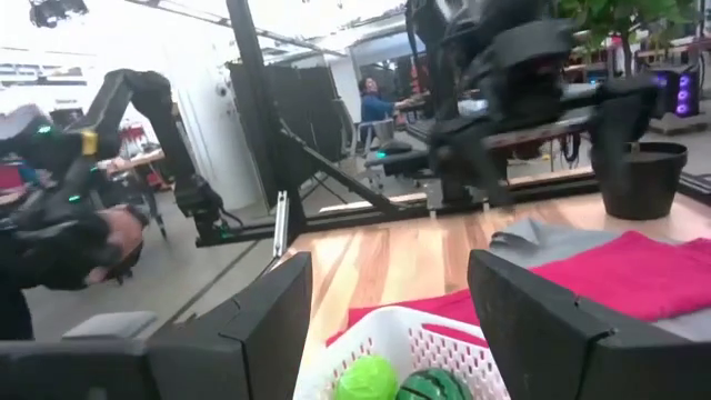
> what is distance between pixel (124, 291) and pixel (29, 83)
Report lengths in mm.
2513 mm
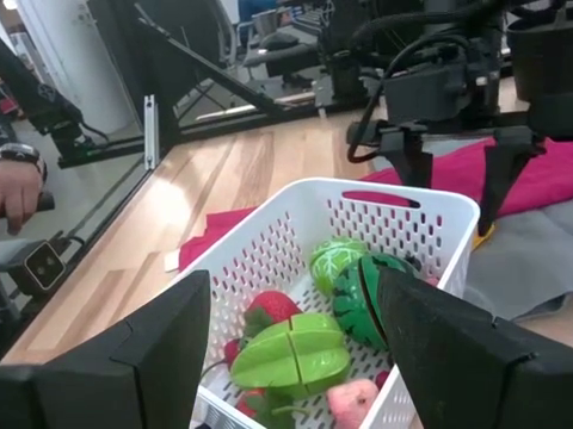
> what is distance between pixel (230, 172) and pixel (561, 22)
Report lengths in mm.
487 mm
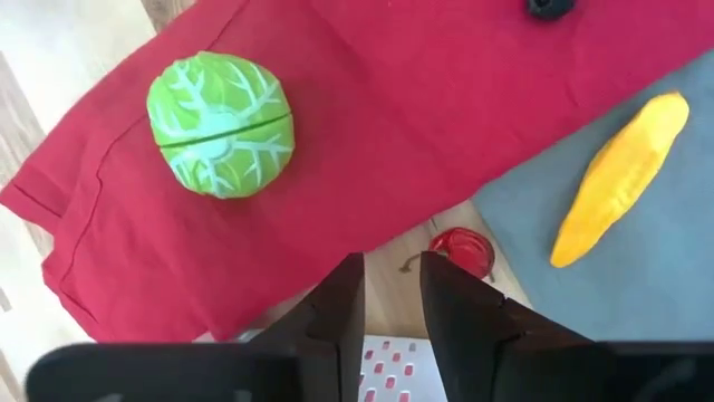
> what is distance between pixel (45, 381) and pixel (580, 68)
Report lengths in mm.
146 mm
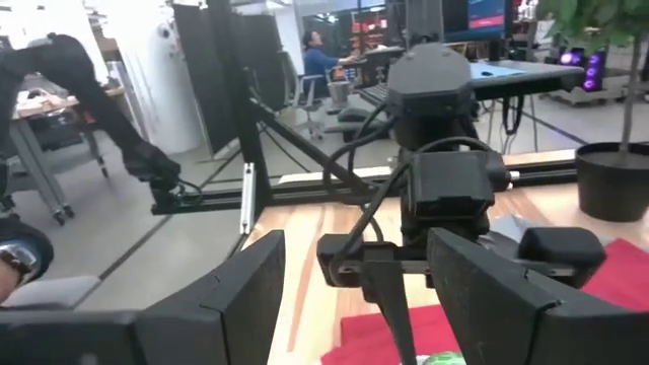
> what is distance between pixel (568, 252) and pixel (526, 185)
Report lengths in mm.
524 mm
